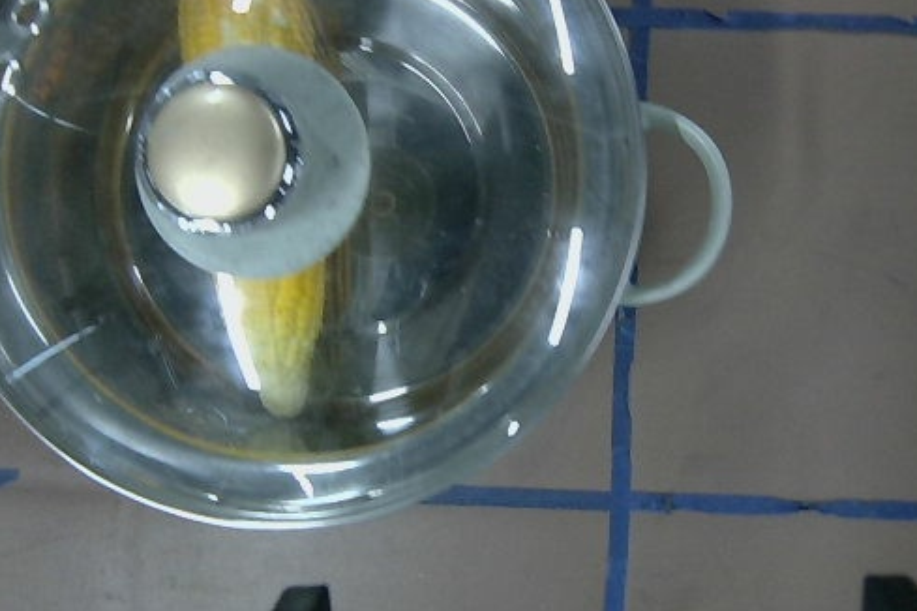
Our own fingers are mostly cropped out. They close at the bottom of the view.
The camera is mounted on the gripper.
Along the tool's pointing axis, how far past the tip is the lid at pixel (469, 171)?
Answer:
About 23.2 centimeters.
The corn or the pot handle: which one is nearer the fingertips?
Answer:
The corn.
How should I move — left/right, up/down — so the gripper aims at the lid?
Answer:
3.8 centimeters to the left and 8.2 centimeters up.
